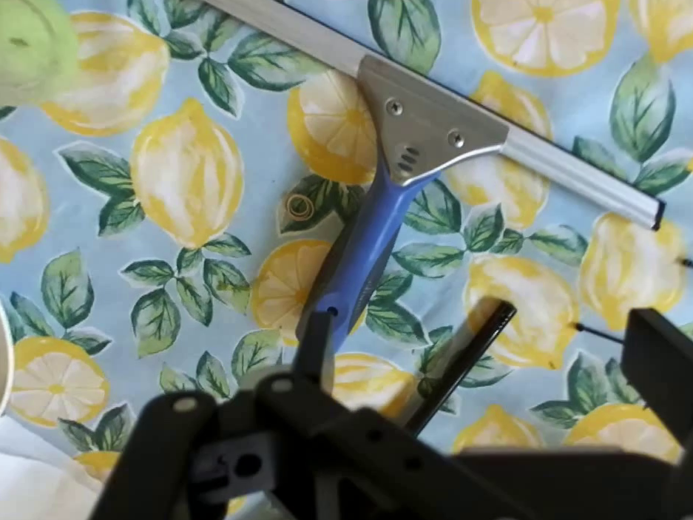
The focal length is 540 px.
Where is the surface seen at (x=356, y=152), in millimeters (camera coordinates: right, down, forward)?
(6, -65, 324)

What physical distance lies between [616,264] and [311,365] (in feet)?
0.887

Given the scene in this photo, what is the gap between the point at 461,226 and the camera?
33.2cm

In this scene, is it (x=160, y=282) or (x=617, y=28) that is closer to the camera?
(x=617, y=28)

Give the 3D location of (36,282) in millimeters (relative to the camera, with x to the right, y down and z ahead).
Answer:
(-206, 15, 376)

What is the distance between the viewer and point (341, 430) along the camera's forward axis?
92 mm

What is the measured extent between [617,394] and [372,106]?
250 millimetres

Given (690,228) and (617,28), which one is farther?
(690,228)

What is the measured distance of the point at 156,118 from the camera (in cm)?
33.1

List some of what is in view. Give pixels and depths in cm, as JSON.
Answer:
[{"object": "blue handle", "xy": [374, 225], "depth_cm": 29.7}, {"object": "silver blade", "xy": [581, 173], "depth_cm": 31.2}]

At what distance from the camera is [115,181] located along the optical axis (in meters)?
0.348

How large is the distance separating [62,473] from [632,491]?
0.442 m

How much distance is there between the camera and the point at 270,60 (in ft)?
1.026

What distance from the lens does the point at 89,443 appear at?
41.4 centimetres

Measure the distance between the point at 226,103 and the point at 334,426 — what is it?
26.8 centimetres

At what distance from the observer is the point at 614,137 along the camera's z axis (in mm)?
305

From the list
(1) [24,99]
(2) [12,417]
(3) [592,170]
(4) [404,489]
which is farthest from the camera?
(2) [12,417]

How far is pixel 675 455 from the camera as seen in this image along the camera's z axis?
1.196 ft
